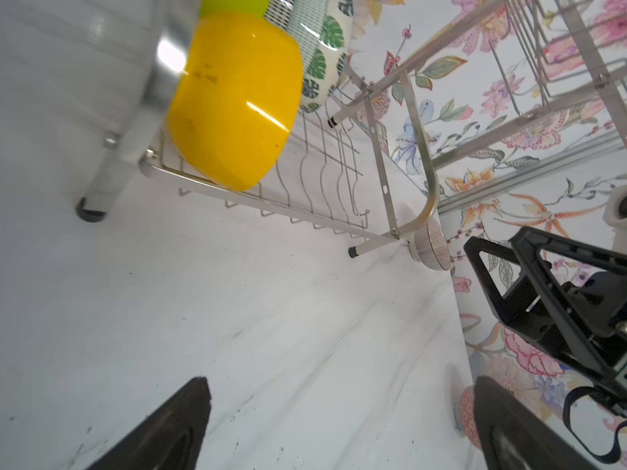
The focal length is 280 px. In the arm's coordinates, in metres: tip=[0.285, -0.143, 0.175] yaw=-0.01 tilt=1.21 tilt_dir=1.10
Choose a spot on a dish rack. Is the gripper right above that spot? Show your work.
Dish rack: pixel (614, 80)
Where the gripper would land: (151, 406)
Offset right in the image ≈ 0.203 m
Offset up in the image ≈ 0.245 m
Image right, in the arm's axes = (cos(yaw), sin(yaw)) = (cos(-0.01), sin(-0.01)) = (1.000, -0.010)
Image up, in the arm's axes = (-sin(yaw), cos(yaw)) = (0.010, 1.000)
Move = offset right * image right + offset up * image up = 0.203 * (1.000, -0.010) + 0.245 * (0.010, 1.000) = (0.205, 0.243) m
New position = tip + move = (0.285, -0.143) + (0.205, 0.243) = (0.490, 0.100) m
Distance to move = sqrt(0.205^2 + 0.243^2) = 0.318 m
Lined up (within 0.02 m)? 0.318 >= 0.02, so no
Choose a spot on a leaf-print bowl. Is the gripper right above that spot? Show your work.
Leaf-print bowl: pixel (331, 38)
Where the gripper would land: (151, 406)
Offset right in the image ≈ 0.015 m
Offset up in the image ≈ 0.276 m
Image right, in the arm's axes = (cos(yaw), sin(yaw)) = (cos(-0.01), sin(-0.01)) = (1.000, -0.010)
Image up, in the arm's axes = (-sin(yaw), cos(yaw)) = (0.010, 1.000)
Move = offset right * image right + offset up * image up = 0.015 * (1.000, -0.010) + 0.276 * (0.010, 1.000) = (0.018, 0.276) m
New position = tip + move = (0.285, -0.143) + (0.018, 0.276) = (0.303, 0.133) m
Distance to move = sqrt(0.018^2 + 0.276^2) = 0.277 m
Lined up (within 0.02 m)? 0.277 >= 0.02, so no
